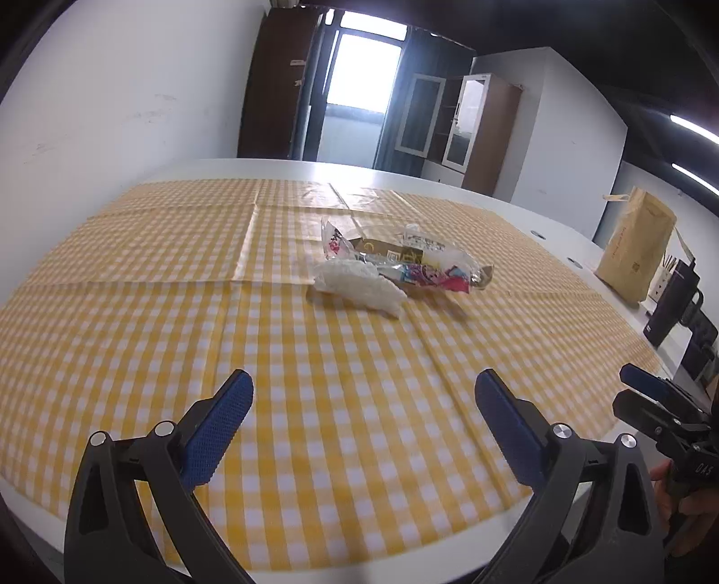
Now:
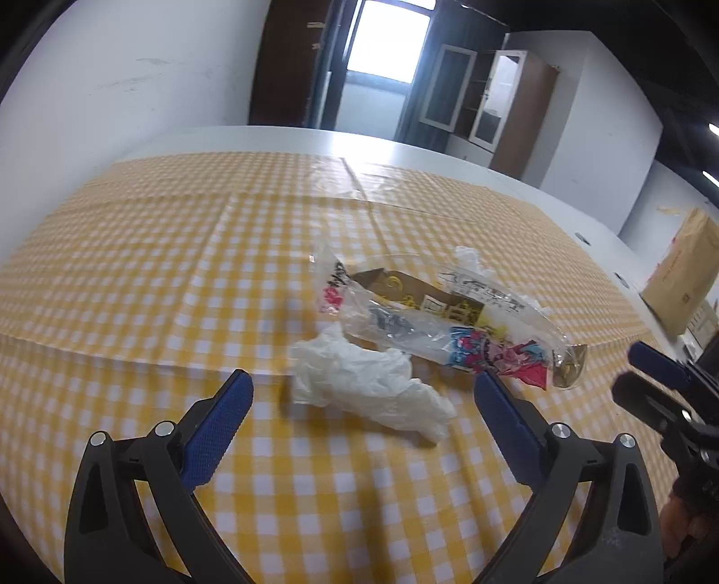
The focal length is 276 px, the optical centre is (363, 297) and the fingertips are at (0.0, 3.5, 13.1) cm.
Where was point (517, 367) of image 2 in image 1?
[445, 279]
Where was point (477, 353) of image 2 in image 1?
[418, 272]
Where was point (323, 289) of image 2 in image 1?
[328, 243]
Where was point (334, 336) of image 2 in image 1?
[336, 259]
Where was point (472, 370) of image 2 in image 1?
[417, 282]
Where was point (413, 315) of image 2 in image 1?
[380, 257]
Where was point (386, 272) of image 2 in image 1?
[363, 239]
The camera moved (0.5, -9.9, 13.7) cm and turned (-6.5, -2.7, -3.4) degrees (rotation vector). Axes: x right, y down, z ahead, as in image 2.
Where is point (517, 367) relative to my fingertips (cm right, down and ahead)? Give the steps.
Match in image 1: (445, 279)
Lens distortion: too large to triangulate
Depth ≈ 17.0 cm
Right of the camera ≈ 11.0 cm
Down from the camera ≈ 5.0 cm
Offset = (right, down, depth) − fingertips = (11.0, 5.0, 17.0) − (0.0, 3.5, 13.1) = (11.0, 1.5, 3.9) cm
Between the fingers? no
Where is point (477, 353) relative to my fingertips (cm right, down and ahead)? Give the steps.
Match in image 1: (418, 272)
Lens distortion: small
With the camera's turn undone = (418, 272) rotated by (6.5, 2.7, 3.4) degrees = (435, 243)
Shift in y = 243 − 353 = -110 px
Pixels from centre = 243 − 297 = -54 px
Depth = (focal length × move down − pixels from centre × move ahead) / shift = (276 × (-9.9) − (-54) × 13.7) / (-110) = (-2732.4 − (-739.8)) / (-110) = -1992.6 / (-110) = 18.1 cm
Right of the camera ≈ 8.1 cm
Down from the camera ≈ 3.9 cm
Offset = (right, down, depth) − fingertips = (8.1, 3.9, 18.1) − (0.0, 3.5, 13.1) = (8.1, 0.4, 5.0) cm
Between the fingers? no
